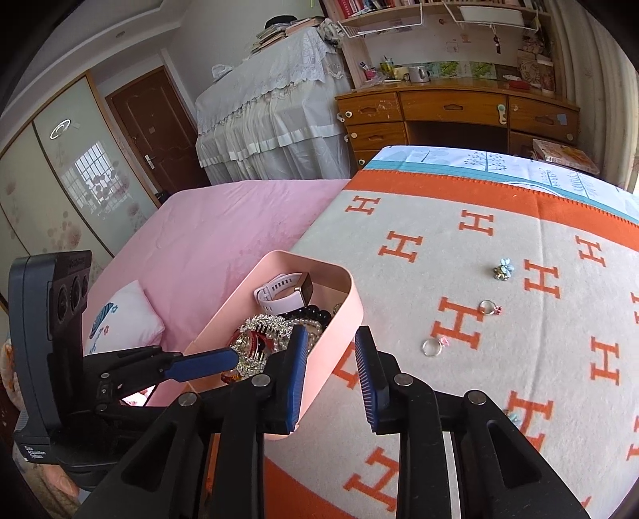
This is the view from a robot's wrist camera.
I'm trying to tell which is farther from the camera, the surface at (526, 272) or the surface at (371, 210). the surface at (371, 210)
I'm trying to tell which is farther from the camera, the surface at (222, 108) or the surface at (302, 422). the surface at (222, 108)
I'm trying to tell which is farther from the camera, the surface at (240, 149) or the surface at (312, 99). the surface at (240, 149)
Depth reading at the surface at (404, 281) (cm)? approximately 25.0 centimeters
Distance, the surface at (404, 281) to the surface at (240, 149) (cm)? approximately 174.1 centimeters
